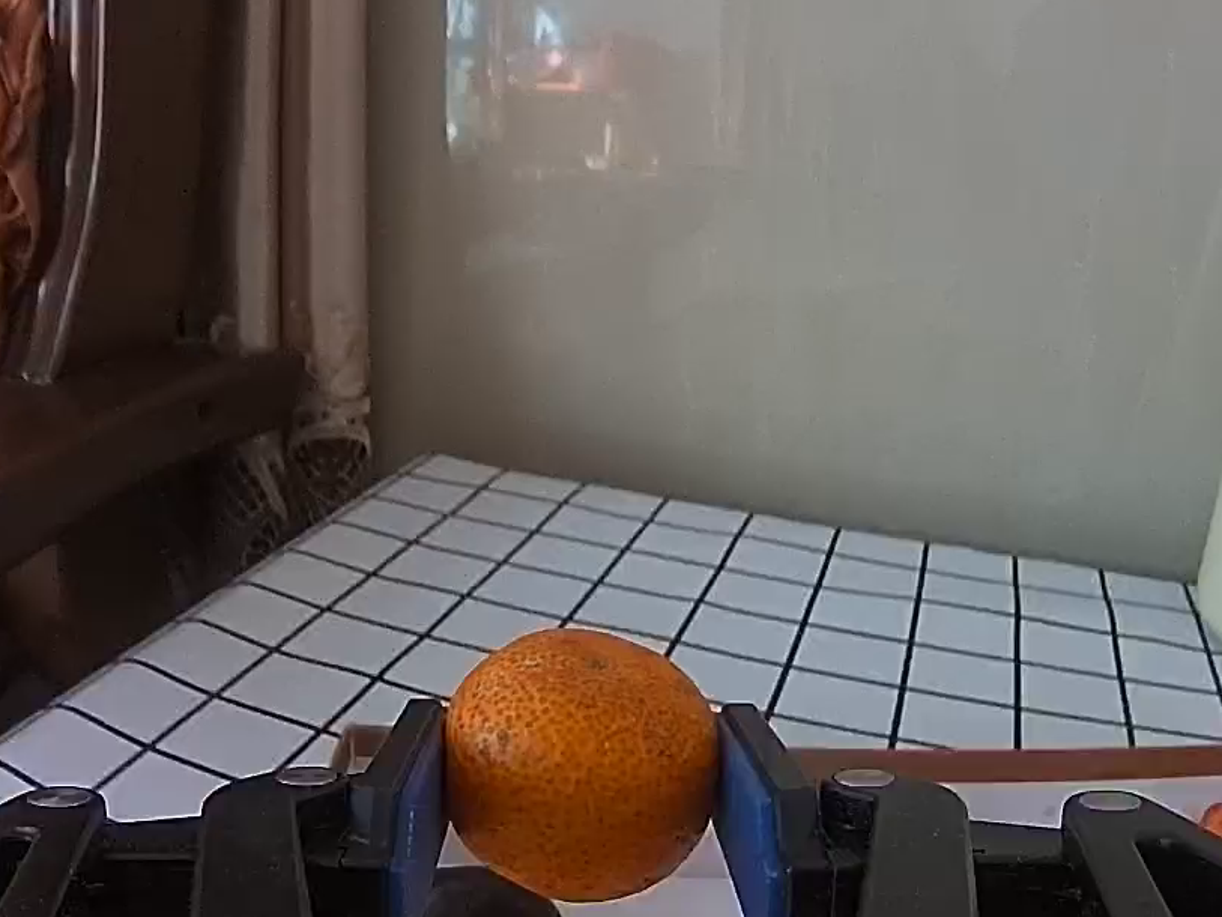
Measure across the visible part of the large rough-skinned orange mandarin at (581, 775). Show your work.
Real span ≈ 3.2 cm
Endpoints: (581, 630), (581, 899)
Span in pixels = 899 − 630 = 269 px
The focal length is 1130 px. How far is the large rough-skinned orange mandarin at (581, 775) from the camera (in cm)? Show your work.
Distance from the camera = focal length × real span ÷ span in pixels = 1130 × 3.2 ÷ 269 = 13.4 cm
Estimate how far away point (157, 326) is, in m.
0.577
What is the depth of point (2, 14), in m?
0.503
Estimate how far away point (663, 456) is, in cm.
64.9
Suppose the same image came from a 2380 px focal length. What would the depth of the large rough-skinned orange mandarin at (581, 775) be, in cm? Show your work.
Distance from the camera = focal length × real span ÷ span in pixels = 2380 × 3.2 ÷ 269 = 28.3 cm
